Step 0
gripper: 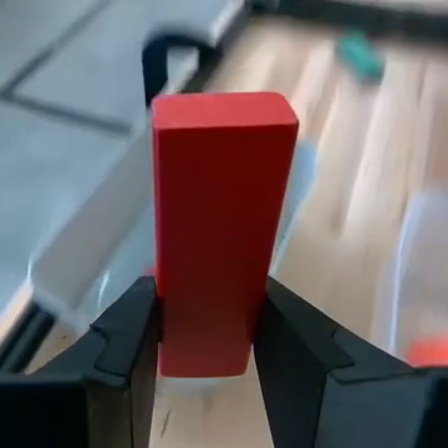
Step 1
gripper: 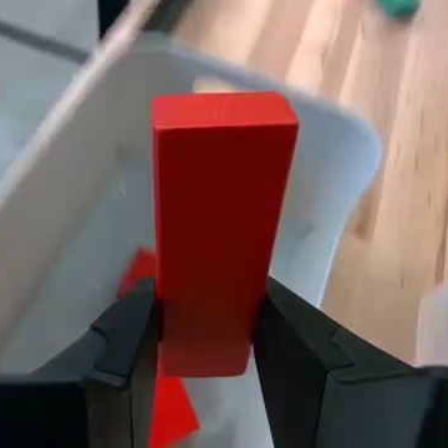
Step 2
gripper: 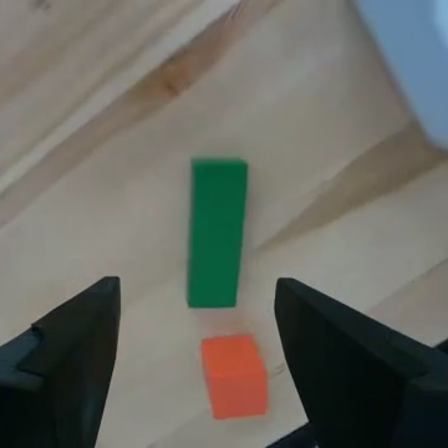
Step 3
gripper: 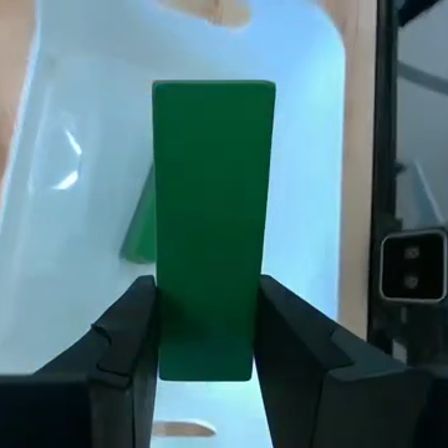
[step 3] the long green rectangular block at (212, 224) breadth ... 2 centimetres
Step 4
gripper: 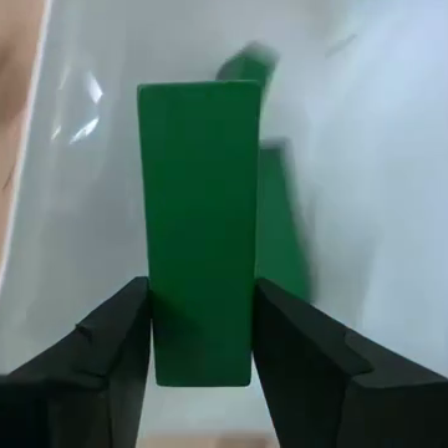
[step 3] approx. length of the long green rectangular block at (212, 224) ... 7 centimetres
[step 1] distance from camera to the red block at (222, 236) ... 8 centimetres
